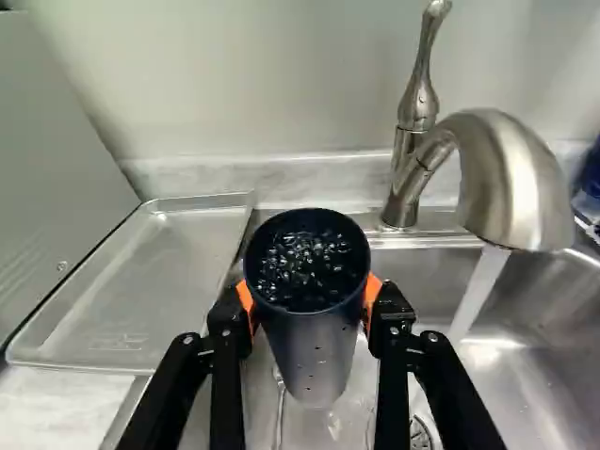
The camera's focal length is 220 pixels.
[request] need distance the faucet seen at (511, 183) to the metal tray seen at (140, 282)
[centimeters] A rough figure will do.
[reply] around 43 centimetres
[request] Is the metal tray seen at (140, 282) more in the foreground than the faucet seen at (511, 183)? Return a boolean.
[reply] false
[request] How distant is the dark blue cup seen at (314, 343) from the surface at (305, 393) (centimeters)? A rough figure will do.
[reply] around 8 centimetres
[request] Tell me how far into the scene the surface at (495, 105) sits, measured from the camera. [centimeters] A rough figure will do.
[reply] around 34 centimetres
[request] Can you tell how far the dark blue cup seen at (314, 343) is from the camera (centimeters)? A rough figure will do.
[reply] around 11 centimetres
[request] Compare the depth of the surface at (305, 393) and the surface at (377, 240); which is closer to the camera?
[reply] the surface at (305, 393)
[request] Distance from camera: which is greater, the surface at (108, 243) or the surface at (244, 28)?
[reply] the surface at (108, 243)
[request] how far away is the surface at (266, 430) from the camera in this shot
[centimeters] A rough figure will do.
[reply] around 34 centimetres
